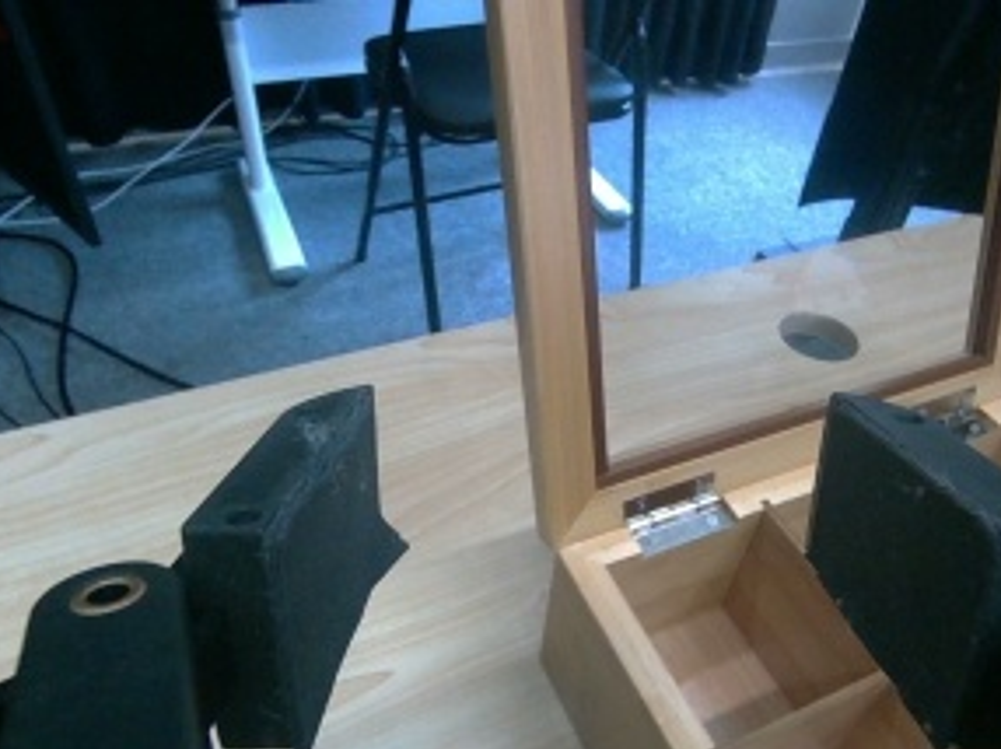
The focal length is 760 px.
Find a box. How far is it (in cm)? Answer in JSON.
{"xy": [754, 740], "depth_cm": 21.3}
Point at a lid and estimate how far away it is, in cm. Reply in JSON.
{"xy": [659, 411], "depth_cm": 26.3}
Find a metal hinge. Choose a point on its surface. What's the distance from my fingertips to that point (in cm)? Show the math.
Where the fingertips would meet: at (593, 471), depth ≈ 11.4 cm
Metal hinge: at (680, 512), depth ≈ 27.0 cm
Forward = object depth - fingertip depth = 27.0 - 11.4 = 15.6 cm
Right of the fingertips ≈ 4.4 cm
Down from the fingertips ≈ 2.5 cm
Distance = sqrt(forward^2 + right^2 + down^2) = sqrt(15.6^2 + 4.4^2 + 2.5^2) = 16.4 cm
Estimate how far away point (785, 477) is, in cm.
28.5
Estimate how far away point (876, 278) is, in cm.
29.8
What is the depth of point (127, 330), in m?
1.358
